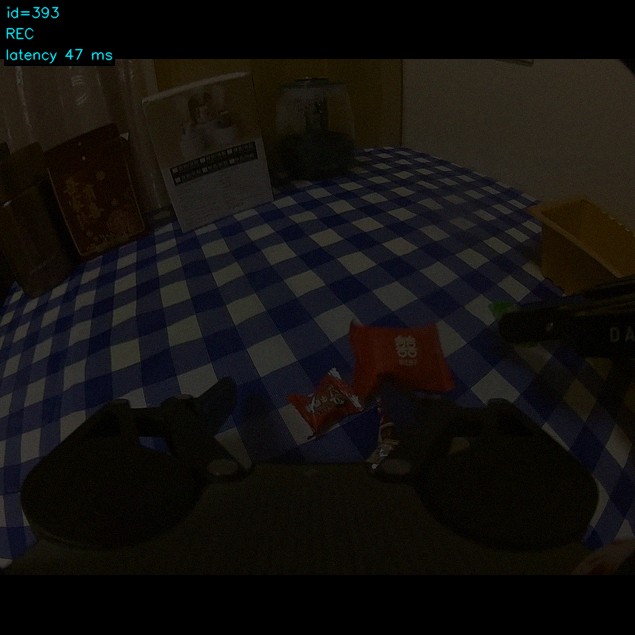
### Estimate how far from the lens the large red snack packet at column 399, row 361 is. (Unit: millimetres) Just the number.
157

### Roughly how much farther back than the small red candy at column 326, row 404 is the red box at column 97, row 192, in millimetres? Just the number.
123

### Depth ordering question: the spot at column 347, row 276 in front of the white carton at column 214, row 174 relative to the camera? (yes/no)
yes

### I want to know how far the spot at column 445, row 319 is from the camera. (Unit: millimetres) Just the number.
208

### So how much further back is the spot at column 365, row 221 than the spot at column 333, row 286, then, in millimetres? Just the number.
79

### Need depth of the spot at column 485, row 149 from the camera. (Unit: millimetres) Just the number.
425

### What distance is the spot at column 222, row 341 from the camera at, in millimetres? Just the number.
211

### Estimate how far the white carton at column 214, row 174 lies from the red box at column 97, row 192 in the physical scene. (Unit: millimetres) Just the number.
155

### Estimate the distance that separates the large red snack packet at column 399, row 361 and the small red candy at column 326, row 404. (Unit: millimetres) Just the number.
47

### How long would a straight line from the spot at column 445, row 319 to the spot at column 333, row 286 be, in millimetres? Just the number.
95

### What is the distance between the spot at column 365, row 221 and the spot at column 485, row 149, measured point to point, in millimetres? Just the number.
348

